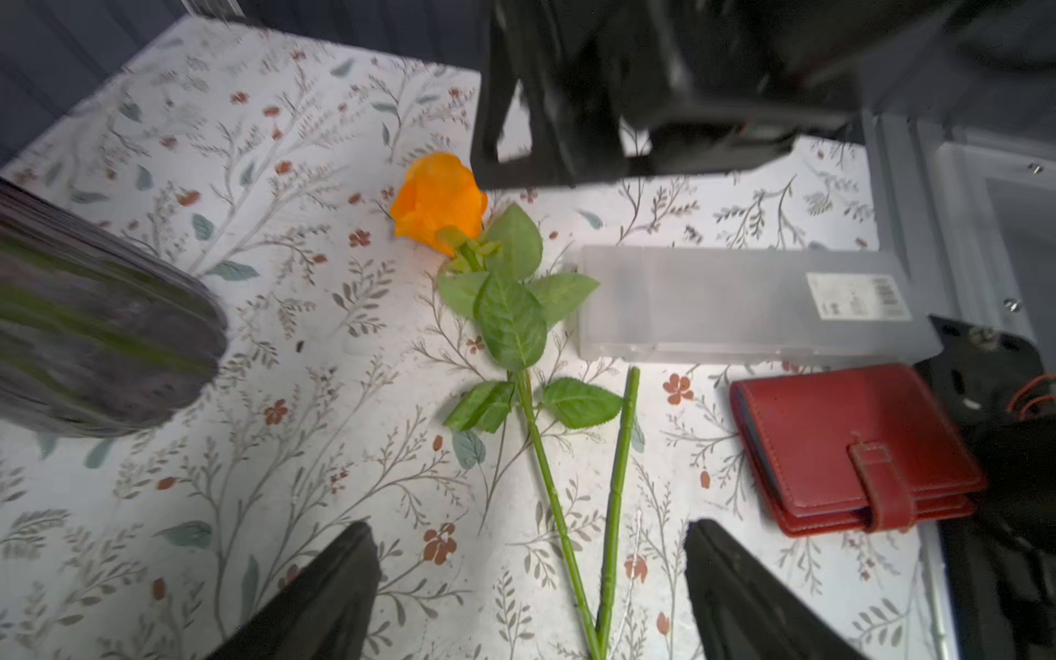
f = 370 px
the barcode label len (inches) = 2.1
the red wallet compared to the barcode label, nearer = red wallet
